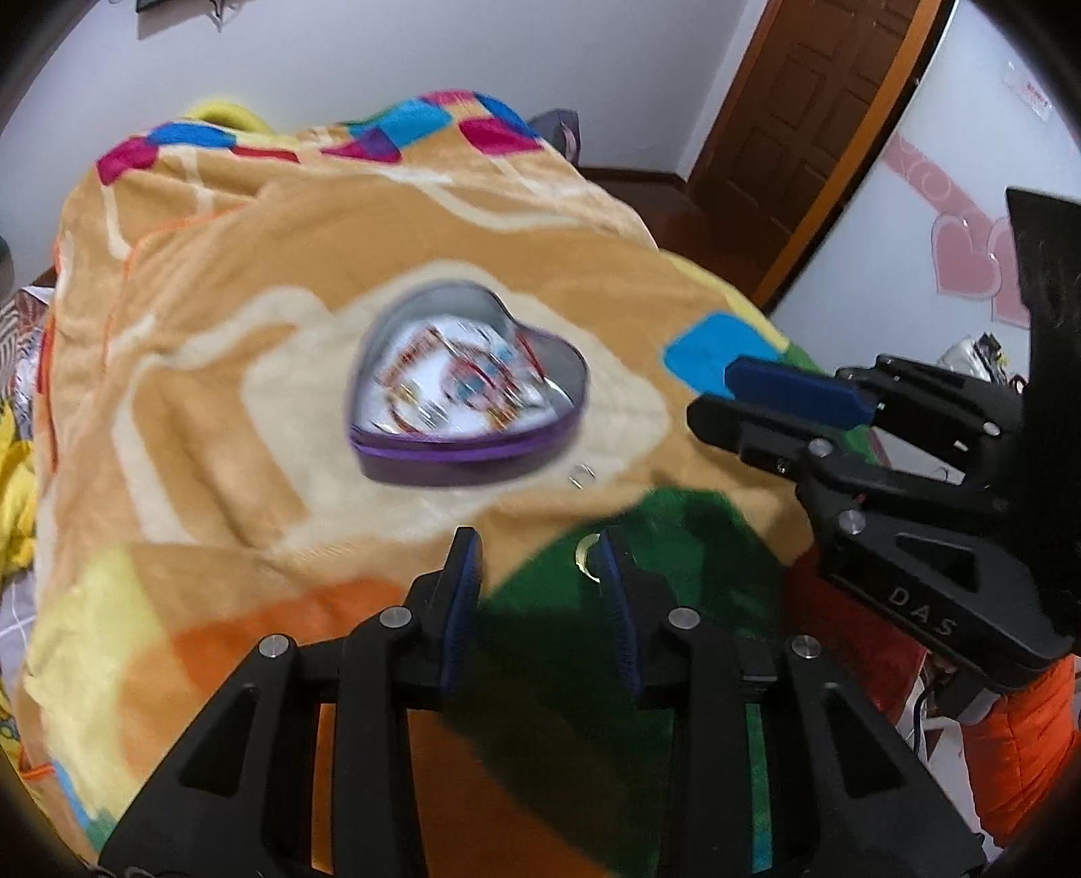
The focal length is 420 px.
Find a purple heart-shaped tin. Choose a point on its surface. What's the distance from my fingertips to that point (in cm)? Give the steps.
Where the fingertips would meet: at (540, 544), depth ≈ 13.1 cm
Purple heart-shaped tin: at (467, 392), depth ≈ 17.3 cm
Ahead = object depth − fingertip depth = 17.3 − 13.1 = 4.2 cm
Right of the fingertips ≈ -3.1 cm
Down from the fingertips ≈ -5.3 cm
Straight-line distance = √(ahead² + right² + down²) = √(4.2² + (-3.1)² + (-5.3)²) = 7.4 cm
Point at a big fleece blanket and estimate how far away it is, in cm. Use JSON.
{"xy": [223, 379], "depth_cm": 16.3}
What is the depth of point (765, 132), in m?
1.276
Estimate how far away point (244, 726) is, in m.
0.046
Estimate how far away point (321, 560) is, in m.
0.133
